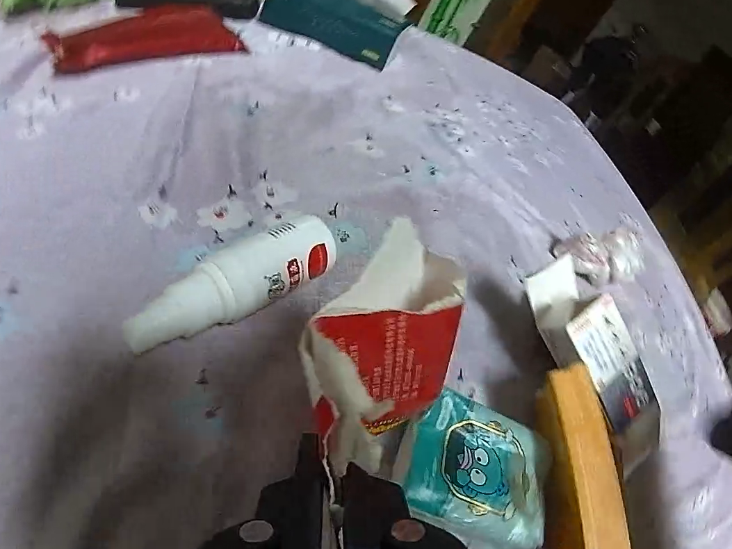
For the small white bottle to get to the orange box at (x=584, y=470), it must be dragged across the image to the right.
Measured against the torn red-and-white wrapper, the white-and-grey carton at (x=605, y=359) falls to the right in the image.
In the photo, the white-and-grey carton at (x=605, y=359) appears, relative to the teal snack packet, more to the right.
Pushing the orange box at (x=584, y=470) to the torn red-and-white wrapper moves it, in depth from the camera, closer
